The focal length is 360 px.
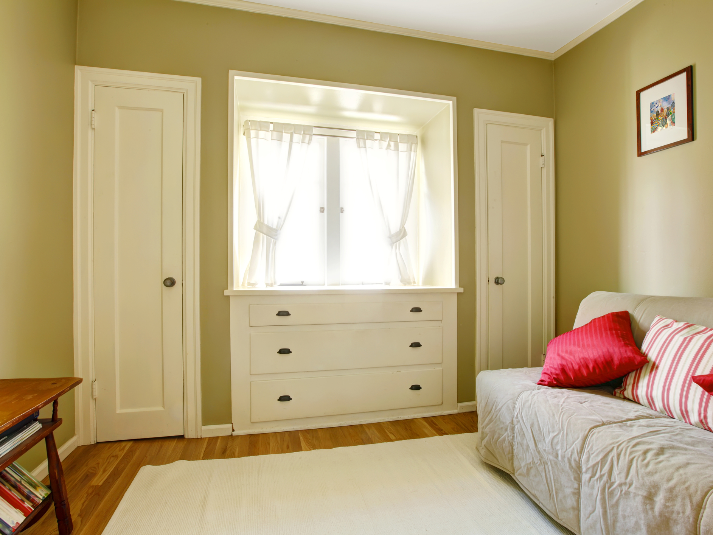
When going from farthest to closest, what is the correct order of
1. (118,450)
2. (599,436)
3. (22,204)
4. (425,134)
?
(425,134) → (118,450) → (22,204) → (599,436)

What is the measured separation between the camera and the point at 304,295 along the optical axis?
2317 mm

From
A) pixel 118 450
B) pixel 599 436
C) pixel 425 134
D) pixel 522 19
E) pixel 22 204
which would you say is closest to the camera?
pixel 599 436

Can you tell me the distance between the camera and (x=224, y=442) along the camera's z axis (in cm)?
212

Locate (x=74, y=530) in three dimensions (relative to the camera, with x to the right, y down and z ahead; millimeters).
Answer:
(-1088, 1013, 1380)

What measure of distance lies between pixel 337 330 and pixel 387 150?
152cm

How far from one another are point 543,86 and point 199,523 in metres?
3.43

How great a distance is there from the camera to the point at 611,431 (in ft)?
4.16

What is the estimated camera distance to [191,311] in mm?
2148

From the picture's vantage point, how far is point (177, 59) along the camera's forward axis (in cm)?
216

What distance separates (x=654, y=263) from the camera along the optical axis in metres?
2.12

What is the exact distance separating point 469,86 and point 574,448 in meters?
2.36

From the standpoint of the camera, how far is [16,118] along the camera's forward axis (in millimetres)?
1559

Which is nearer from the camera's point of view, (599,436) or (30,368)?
(599,436)

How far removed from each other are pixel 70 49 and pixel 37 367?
1.71 metres

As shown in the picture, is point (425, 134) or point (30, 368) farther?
point (425, 134)

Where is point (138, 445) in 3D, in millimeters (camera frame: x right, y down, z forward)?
(-1246, 1014, 2048)

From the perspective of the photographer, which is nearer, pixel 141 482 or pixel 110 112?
pixel 141 482

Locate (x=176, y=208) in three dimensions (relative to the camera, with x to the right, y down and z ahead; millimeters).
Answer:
(-1070, -350, 2136)

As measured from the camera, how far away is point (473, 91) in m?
2.65

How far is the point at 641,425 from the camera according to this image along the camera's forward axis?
51.4 inches

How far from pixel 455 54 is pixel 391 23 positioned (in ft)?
1.72

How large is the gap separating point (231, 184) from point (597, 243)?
2.42m
